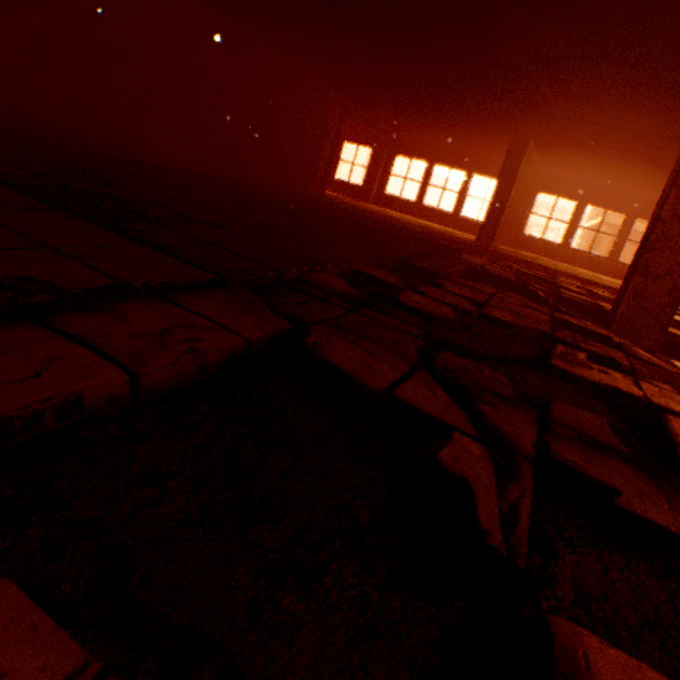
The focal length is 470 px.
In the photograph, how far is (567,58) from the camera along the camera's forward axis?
529 centimetres

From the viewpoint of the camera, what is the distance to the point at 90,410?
1240 mm

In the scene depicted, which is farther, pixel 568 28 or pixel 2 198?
pixel 568 28

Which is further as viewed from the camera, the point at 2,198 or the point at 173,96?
the point at 173,96

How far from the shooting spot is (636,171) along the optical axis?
1090 cm

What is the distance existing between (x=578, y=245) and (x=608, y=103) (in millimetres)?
37027

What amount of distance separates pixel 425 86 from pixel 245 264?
738cm

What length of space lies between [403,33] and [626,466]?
6132mm

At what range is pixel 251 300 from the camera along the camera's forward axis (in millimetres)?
2324

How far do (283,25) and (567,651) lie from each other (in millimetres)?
8414

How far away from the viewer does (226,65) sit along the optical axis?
8034 mm

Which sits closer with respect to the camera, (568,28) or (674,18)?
(674,18)

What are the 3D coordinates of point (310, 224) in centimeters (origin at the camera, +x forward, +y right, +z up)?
(562, -37, 143)

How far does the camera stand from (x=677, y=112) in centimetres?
622

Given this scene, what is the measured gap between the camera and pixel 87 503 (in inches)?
39.4

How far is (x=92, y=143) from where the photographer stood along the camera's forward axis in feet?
21.2

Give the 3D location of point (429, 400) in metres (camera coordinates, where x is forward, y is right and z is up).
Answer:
(1.76, 0.33, -0.21)

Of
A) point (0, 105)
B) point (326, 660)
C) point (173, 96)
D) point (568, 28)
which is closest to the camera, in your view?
point (326, 660)

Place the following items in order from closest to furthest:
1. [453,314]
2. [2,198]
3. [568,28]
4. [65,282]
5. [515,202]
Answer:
[65,282] → [2,198] → [453,314] → [568,28] → [515,202]

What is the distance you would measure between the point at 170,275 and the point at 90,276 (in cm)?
38

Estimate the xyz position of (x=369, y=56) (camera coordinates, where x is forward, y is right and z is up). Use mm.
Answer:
(7464, 485, 4768)

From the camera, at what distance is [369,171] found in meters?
16.4

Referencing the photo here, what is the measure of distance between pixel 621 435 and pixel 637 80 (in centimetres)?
529
